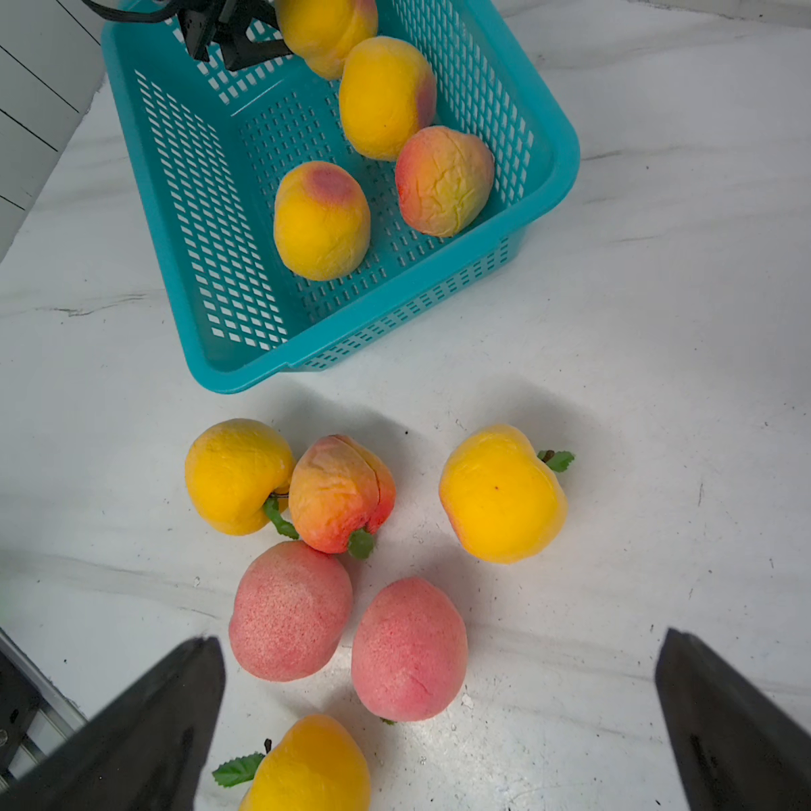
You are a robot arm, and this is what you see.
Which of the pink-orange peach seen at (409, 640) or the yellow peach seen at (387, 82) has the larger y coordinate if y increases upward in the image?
The yellow peach

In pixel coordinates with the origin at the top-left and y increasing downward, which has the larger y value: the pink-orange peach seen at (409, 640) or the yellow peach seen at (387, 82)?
The pink-orange peach

